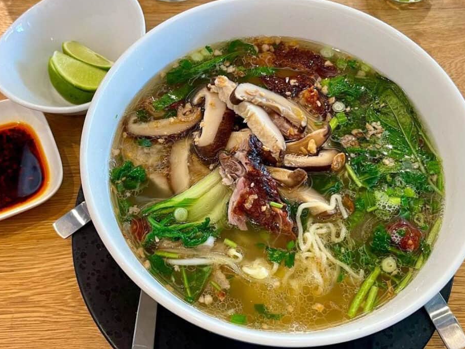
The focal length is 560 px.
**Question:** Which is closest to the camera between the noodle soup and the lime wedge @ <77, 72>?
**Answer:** noodle soup

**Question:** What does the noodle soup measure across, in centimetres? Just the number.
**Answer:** 19.2

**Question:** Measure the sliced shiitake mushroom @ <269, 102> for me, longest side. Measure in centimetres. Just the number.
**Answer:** 4.5

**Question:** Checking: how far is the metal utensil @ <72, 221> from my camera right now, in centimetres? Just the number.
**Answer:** 33.3

